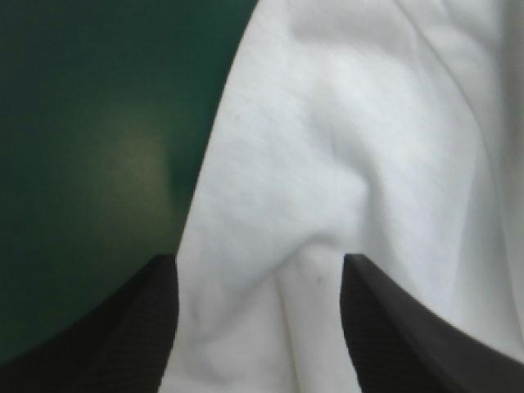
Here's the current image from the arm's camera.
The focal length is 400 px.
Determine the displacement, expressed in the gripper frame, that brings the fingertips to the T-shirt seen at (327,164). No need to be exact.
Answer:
1 inch to the right / 1 inch up / 1 inch forward
